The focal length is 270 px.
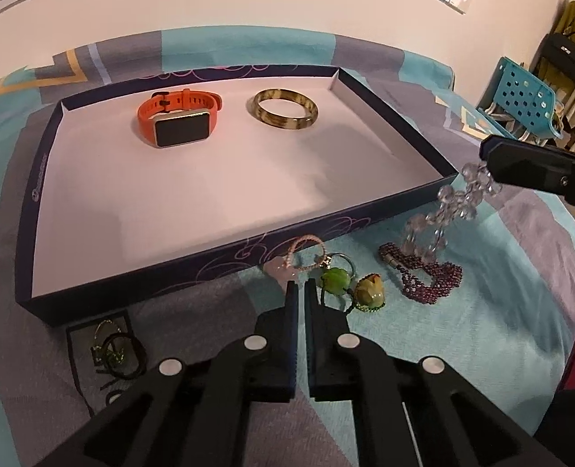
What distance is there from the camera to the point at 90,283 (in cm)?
8.9

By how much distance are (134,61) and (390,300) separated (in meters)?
0.354

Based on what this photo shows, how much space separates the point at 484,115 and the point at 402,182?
80.0cm

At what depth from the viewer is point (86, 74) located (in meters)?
0.218

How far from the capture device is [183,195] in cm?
16.0

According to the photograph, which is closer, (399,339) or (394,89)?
(399,339)

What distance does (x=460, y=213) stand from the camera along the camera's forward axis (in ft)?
0.371

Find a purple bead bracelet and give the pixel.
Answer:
(423, 276)

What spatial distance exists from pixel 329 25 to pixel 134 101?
1.029ft

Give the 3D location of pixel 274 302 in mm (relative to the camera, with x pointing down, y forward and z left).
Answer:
(35, 137, 7)

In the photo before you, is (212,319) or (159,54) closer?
(212,319)

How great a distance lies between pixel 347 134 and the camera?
0.238 m

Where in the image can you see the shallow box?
(30, 243)

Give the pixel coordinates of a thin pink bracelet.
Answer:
(303,254)

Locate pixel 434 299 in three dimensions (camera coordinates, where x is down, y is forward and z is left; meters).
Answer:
(0.043, 0.154, -0.093)

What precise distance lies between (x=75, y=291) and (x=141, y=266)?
0.146 ft

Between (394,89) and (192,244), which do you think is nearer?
(192,244)

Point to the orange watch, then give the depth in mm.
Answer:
[178,120], 168 mm

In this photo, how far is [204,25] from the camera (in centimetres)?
26.1

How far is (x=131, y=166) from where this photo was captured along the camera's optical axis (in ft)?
0.541

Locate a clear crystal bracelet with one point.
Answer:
(452, 207)

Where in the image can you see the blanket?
(496, 376)

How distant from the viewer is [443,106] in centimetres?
36.4
